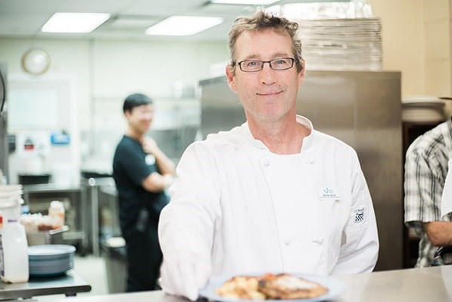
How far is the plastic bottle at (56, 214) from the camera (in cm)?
369.5
